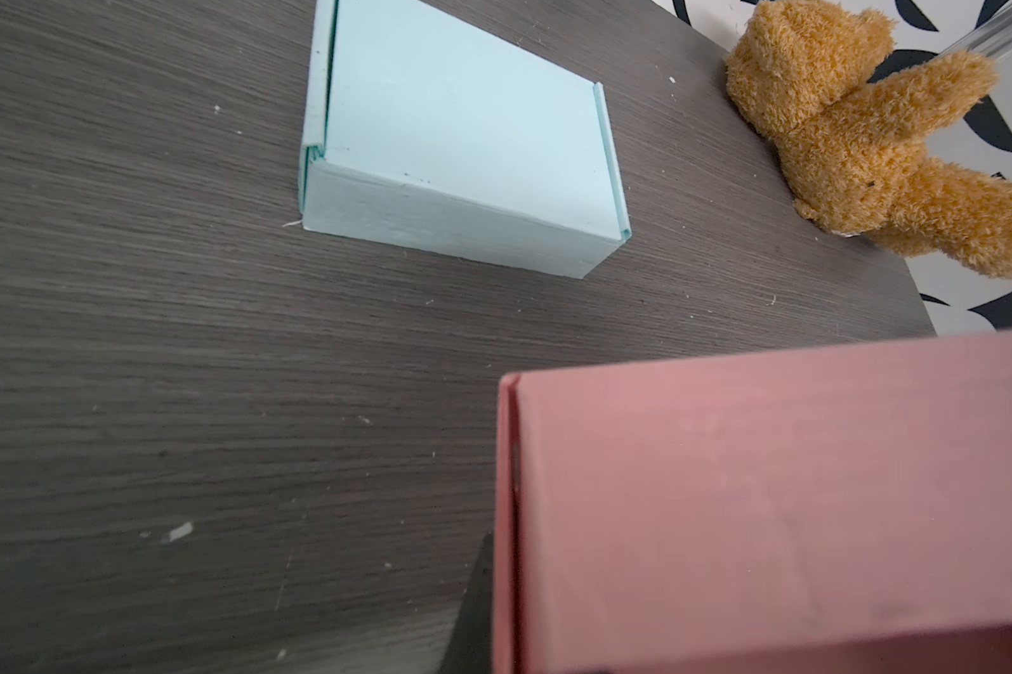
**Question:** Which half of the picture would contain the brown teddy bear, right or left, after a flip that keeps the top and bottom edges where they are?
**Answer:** left

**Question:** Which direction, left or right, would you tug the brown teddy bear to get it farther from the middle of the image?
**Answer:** right

